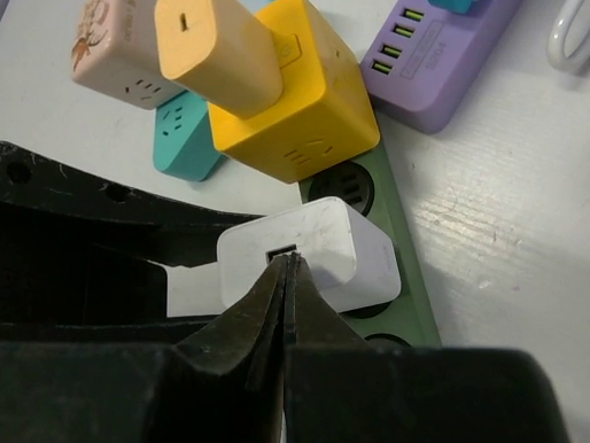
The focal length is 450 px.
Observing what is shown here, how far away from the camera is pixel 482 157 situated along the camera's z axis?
22.9 centimetres

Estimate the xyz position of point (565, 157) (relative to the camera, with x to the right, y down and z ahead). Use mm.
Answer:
(129, -30, 210)

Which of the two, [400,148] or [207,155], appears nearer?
[400,148]

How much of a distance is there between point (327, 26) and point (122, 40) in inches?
4.80

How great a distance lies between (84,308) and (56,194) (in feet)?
0.149

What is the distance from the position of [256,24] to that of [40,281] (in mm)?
126

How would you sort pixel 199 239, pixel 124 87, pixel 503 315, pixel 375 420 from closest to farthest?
pixel 375 420 < pixel 199 239 < pixel 503 315 < pixel 124 87

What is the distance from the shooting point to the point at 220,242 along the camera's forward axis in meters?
0.175

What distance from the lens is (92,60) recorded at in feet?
0.854

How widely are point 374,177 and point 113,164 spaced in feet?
0.807

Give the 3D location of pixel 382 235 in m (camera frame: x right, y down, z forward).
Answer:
(0.036, 0.006, 0.183)

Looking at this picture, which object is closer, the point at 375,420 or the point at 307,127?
the point at 375,420

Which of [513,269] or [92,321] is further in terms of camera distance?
[513,269]

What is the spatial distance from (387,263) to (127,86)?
20.5 cm

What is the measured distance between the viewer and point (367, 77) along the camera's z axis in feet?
0.774

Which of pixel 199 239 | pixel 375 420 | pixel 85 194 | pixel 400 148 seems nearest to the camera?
pixel 375 420

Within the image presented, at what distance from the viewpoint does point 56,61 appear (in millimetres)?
456

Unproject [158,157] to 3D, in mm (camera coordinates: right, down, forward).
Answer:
(-92, -43, 306)

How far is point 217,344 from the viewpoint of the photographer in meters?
0.079

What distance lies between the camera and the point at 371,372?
0.033 metres

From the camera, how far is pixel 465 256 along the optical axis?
225mm

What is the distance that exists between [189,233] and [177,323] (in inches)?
1.39

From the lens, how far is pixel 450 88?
0.220 meters
